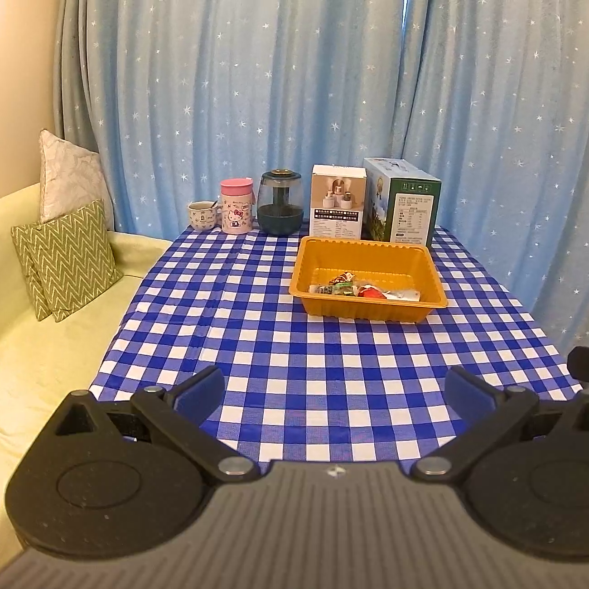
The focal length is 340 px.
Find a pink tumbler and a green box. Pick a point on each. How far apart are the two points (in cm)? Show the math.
Pink tumbler: at (237, 191), depth ≈ 83.7 cm
Green box: at (401, 195), depth ≈ 73.5 cm
Offset in the image plane ≈ 40.8 cm
Depth offset = 83.7 − 73.5 = 10.2 cm
Distance = √(offset in the image plane² + depth offset²) = √(40.8² + 10.2²) = 42.1 cm
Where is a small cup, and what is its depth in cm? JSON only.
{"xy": [202, 213], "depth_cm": 85.9}
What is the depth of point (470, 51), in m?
0.803
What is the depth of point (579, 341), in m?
1.126
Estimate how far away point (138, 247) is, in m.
1.222
